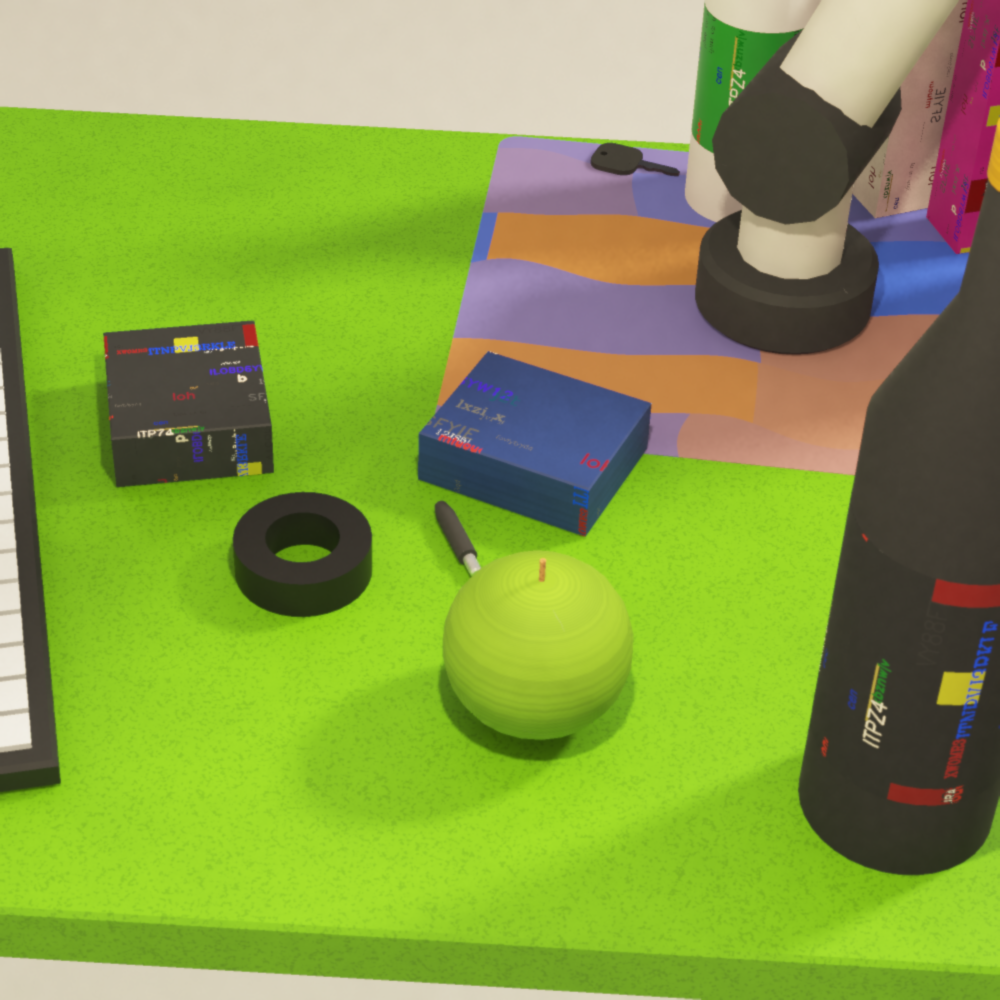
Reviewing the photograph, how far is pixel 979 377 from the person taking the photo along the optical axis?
678 mm

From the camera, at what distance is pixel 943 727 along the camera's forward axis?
2.484ft

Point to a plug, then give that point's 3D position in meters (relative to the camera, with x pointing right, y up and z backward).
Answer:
(457,536), at (-0.019, -0.016, -0.935)

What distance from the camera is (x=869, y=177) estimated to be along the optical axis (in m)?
1.148

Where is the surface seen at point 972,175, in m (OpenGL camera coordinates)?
(0.242, 0.166, -1.097)

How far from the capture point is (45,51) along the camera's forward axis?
3033 millimetres

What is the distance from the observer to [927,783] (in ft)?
2.547

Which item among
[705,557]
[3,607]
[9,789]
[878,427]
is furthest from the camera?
[705,557]

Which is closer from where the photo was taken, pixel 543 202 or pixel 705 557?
pixel 705 557

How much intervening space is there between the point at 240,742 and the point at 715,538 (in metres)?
0.237

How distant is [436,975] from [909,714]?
0.657 feet

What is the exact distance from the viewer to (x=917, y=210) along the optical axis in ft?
3.808

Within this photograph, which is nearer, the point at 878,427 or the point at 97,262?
the point at 878,427

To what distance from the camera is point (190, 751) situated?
84.6cm

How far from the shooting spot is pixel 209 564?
0.929 metres

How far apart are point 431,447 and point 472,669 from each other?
0.540 feet

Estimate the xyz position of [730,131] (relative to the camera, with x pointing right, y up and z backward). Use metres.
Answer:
(0.107, 0.172, -0.998)

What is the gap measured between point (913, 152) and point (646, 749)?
1.403ft
